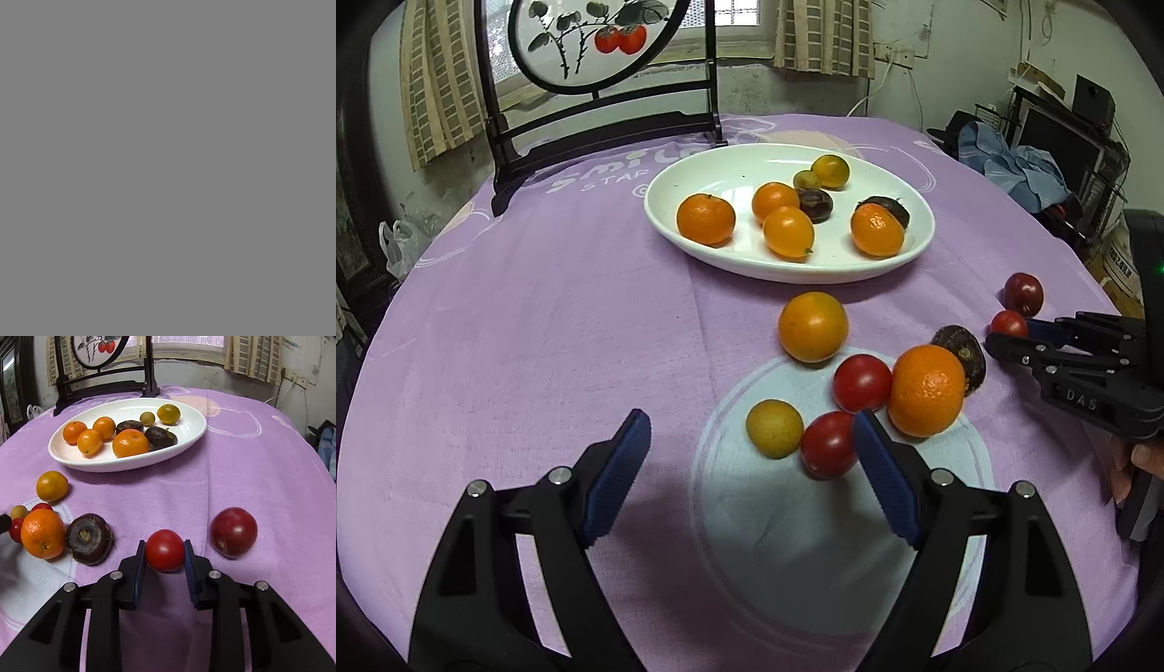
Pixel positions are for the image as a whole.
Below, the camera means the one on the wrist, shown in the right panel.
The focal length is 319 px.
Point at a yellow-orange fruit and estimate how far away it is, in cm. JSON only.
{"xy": [812, 325], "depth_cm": 15.6}
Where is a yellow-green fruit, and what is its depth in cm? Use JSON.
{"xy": [774, 427], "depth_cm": 13.1}
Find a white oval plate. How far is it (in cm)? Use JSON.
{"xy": [697, 249], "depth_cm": 18.8}
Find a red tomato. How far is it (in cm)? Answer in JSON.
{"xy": [827, 451], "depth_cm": 12.2}
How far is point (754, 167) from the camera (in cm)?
33.4
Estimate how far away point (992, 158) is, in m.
0.74
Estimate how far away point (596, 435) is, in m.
0.14
